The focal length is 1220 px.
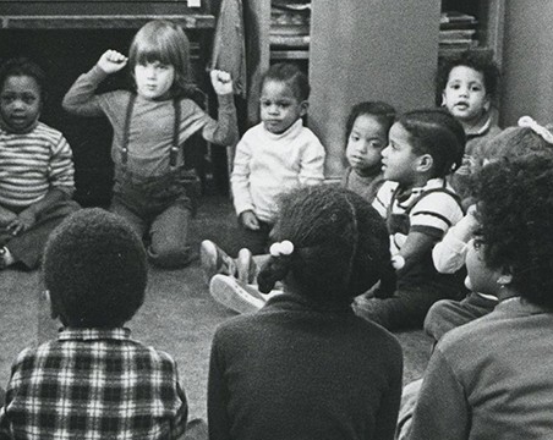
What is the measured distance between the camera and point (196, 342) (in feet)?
10.2

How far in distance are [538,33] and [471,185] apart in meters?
2.53

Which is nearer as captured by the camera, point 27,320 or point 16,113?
point 27,320

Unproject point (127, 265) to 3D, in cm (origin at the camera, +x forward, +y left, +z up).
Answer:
(193, 24, -7)

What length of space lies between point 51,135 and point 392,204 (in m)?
1.23

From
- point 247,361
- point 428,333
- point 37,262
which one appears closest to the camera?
point 247,361

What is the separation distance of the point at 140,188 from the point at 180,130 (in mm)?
234

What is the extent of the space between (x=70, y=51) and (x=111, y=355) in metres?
2.70

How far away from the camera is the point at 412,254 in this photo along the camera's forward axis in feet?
10.5

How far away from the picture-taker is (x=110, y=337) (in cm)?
192

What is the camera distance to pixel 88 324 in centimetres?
193

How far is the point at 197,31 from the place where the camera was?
14.6 ft

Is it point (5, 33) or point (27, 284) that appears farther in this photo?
point (5, 33)

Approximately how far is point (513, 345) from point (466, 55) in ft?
7.15

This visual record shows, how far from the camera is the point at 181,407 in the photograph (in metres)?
1.98

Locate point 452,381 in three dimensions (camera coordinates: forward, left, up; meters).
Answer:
(1.90, -0.27, -0.25)

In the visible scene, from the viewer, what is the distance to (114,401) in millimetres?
1890

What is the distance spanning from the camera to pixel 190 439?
2.16m

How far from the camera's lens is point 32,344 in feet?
10.0

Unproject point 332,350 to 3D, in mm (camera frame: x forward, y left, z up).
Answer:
(1903, -87, -203)

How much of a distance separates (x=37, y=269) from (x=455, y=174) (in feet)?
4.27

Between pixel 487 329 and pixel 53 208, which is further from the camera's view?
pixel 53 208

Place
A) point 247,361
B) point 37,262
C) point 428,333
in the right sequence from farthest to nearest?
point 37,262, point 428,333, point 247,361
